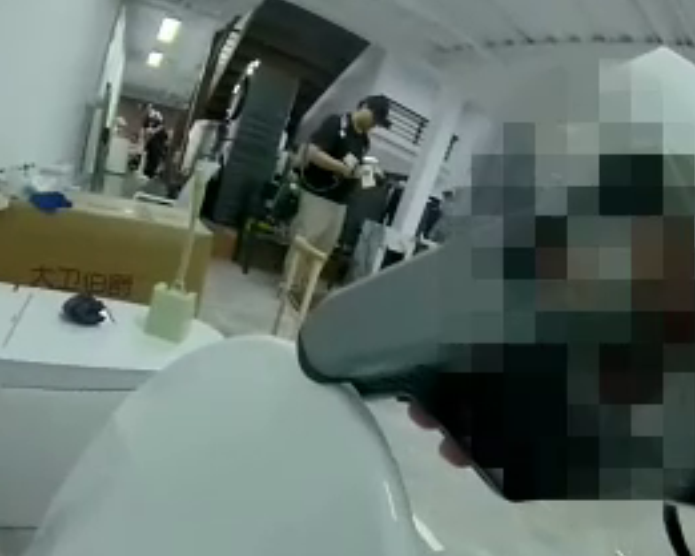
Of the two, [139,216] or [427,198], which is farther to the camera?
[427,198]

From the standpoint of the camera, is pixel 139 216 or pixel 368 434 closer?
pixel 368 434

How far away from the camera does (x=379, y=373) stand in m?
0.120

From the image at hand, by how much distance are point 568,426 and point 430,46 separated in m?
5.312

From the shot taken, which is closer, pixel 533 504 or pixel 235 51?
pixel 533 504

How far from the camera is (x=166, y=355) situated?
0.831 metres

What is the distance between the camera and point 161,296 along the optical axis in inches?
35.08

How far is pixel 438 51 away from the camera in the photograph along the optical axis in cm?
468.2

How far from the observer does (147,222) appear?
132.0 cm

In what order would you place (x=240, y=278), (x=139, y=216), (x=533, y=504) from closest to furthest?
(x=139, y=216) → (x=533, y=504) → (x=240, y=278)

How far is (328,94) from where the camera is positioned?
526.7 centimetres

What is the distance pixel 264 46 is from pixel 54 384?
478.3 cm

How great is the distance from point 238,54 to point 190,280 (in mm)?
4051

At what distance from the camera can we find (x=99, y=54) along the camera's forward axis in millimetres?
3537

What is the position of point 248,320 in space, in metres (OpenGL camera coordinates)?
(-0.657, -0.270, -2.645)

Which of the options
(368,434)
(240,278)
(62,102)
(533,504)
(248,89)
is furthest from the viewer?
(248,89)

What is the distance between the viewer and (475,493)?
1521 mm

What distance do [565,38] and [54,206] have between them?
13.297 feet

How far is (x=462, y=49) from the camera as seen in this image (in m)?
4.371

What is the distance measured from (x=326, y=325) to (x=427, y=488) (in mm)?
1590

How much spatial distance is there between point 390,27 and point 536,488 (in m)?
5.116

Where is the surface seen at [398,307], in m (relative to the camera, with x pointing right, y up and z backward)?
(0.015, -0.008, -0.118)

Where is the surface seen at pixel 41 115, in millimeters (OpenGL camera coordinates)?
(-1545, 930, -1813)
